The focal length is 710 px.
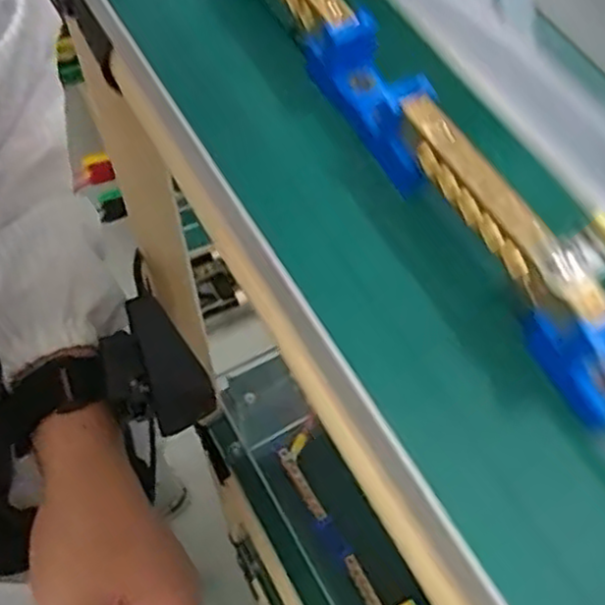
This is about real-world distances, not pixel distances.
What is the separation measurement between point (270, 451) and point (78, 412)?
278 mm

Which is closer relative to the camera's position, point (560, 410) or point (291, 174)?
point (560, 410)

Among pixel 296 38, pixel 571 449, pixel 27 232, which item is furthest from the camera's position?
pixel 27 232

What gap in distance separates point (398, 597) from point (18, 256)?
36.8 cm

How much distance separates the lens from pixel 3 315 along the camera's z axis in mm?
352

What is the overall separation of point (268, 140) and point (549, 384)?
9.4 centimetres

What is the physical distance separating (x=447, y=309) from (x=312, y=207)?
0.042 metres

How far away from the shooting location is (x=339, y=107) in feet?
0.616

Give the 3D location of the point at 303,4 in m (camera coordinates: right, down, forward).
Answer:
(0.000, -0.079, 0.187)

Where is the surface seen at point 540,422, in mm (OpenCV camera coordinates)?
(50, 25, 145)

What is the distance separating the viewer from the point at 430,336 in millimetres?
155

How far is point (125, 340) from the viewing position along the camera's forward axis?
1.194ft

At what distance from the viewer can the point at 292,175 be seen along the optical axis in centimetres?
18.0

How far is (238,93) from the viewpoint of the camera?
0.194m

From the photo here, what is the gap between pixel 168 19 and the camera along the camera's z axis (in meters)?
0.213

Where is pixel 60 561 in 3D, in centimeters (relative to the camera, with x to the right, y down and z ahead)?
(-10.5, 11.2, 31.9)

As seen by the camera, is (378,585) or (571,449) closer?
(571,449)

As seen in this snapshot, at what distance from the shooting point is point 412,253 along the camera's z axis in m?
0.166

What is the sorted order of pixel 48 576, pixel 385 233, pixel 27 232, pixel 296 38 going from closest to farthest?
pixel 385 233 < pixel 296 38 < pixel 48 576 < pixel 27 232

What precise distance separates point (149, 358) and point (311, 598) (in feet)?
0.959

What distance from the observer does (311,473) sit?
585mm

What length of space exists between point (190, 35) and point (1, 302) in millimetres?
198

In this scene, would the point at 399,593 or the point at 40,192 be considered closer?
the point at 40,192
